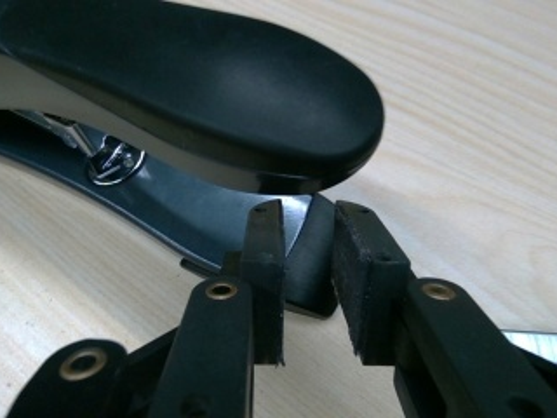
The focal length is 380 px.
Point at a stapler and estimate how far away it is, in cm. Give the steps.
Pixel: (174, 107)
Endpoints: (276, 26), (276, 363)
Apparent size = 363 - 26 = 337 px
Real size ≈ 7.2 cm
Depth = focal length * real size / apparent size = 380 * 7.2 / 337 = 8.1 cm
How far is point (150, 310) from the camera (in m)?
0.148
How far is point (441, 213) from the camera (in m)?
0.165
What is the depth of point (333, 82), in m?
0.078
